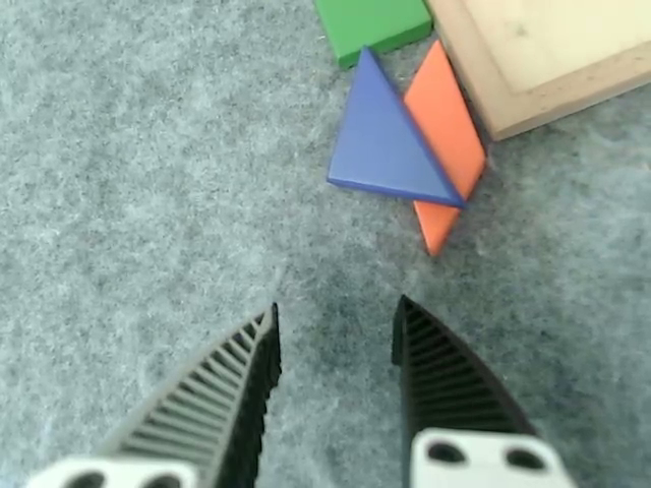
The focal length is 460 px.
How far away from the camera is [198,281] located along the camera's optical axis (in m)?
0.160

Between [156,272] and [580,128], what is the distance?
0.148 m

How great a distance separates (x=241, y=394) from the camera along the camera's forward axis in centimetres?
9.2

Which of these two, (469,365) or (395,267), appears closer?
(469,365)

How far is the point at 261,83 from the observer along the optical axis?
17.0cm

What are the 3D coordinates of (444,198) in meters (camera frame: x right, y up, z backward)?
(0.040, 0.012, -0.142)

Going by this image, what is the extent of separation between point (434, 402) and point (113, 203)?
0.133 m

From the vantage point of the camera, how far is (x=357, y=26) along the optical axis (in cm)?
16.3

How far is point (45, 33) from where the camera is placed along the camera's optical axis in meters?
0.196

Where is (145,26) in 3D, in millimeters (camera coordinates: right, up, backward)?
(-67, 85, -185)

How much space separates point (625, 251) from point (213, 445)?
0.128m

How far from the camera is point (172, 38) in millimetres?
181

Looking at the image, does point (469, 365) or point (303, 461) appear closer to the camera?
point (469, 365)

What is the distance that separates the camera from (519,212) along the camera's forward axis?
14.5 centimetres

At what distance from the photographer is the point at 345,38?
162mm

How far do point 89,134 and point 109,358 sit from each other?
8.5 centimetres

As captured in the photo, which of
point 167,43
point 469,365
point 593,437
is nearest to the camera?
point 469,365
